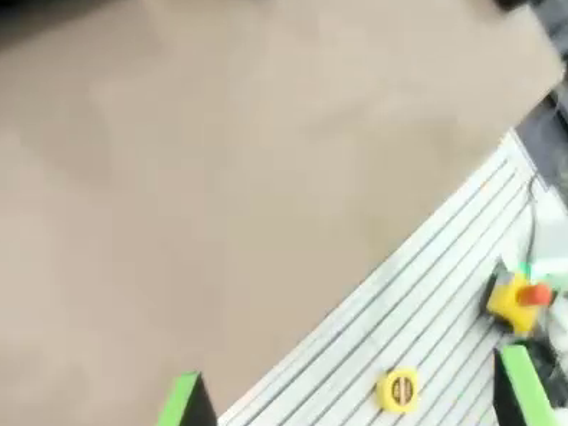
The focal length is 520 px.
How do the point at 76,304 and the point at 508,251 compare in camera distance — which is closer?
the point at 76,304

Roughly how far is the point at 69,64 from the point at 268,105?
0.20 meters

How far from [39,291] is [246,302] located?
181 mm

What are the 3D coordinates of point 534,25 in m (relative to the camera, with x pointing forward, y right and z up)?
(0.842, 0.453, 0.352)

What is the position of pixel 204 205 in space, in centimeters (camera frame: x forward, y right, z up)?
(46.5, -7.1, 0.7)

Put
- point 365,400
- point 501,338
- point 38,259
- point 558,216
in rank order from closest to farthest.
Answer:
point 38,259 < point 365,400 < point 501,338 < point 558,216

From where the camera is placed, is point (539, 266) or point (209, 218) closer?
point (209, 218)

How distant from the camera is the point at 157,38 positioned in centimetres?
47.8

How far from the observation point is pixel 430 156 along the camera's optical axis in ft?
2.03

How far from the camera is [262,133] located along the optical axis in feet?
1.68

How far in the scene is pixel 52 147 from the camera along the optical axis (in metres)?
0.41

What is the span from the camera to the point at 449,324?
0.75m

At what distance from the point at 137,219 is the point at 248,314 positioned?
12.8 cm

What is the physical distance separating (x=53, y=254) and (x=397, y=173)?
377 millimetres

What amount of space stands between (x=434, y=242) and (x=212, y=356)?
0.45 m

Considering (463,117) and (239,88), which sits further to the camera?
(463,117)

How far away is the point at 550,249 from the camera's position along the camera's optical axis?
0.82 meters

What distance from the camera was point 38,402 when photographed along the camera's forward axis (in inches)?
13.95

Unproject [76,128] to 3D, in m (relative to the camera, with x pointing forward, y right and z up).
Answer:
(0.422, -0.179, 0.072)

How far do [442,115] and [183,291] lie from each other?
16.01 inches

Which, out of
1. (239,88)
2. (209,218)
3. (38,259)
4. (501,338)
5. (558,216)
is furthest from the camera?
(558,216)

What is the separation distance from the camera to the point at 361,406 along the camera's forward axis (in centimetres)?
64.6

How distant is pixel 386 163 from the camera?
57.9 cm
